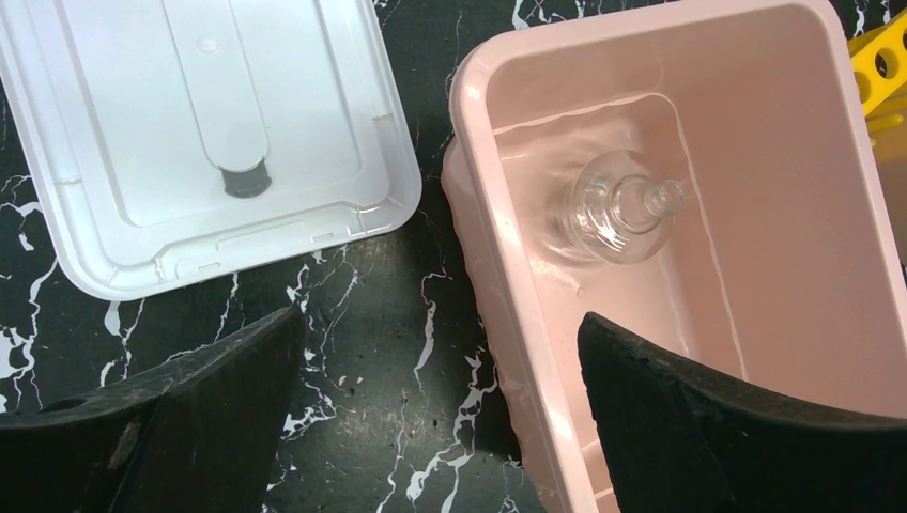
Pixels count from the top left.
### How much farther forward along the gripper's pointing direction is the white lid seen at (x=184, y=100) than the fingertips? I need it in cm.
Approx. 18 centimeters.

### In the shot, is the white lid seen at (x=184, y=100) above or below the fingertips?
Above.

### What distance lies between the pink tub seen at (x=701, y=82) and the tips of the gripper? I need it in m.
Approx. 0.26 meters.

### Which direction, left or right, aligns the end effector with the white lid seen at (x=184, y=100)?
Left.

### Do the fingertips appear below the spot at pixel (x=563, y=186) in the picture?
Yes.

